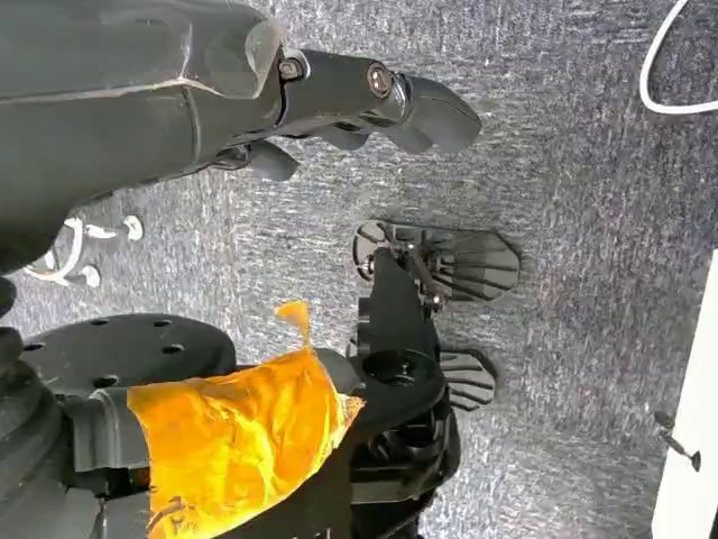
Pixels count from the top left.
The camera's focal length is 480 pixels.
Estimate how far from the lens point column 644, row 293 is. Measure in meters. 0.592 meters
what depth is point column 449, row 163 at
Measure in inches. 25.8 inches
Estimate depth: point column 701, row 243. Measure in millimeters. 549 millimeters
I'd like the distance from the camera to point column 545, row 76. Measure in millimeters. 573 millimeters
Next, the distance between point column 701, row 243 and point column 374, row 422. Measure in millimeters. 496 millimeters
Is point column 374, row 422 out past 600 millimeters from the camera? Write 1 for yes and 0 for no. 0
